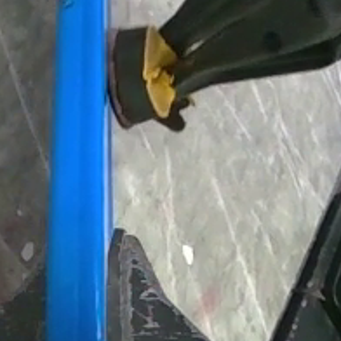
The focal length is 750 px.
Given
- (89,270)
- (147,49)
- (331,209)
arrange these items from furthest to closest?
(331,209)
(147,49)
(89,270)

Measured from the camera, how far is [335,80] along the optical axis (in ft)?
2.030

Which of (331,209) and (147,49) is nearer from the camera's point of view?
(147,49)

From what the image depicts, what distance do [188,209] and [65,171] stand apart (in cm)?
28.8

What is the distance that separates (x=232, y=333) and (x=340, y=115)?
0.274m

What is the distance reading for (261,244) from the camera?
1.433ft

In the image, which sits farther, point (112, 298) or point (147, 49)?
point (147, 49)

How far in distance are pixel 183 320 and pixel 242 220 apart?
33.2 centimetres

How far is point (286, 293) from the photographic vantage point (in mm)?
440

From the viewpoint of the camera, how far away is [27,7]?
1.099ft

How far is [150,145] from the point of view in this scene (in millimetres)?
378

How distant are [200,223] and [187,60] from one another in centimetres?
12.9

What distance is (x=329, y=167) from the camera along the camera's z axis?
0.555 m

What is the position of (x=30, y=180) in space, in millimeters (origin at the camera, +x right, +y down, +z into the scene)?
(-57, 4, 303)

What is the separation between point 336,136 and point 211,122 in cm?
18.2

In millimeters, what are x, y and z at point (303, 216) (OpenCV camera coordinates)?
(86, 30, 493)

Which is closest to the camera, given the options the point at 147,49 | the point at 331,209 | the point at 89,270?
the point at 89,270

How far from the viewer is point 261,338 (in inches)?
15.92

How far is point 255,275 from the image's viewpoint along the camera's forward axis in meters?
0.418

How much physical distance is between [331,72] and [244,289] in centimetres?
27.2

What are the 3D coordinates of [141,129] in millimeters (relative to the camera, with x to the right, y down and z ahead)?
(-15, -21, 377)

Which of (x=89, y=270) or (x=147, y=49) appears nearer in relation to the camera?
(x=89, y=270)

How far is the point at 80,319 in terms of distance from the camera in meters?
0.092
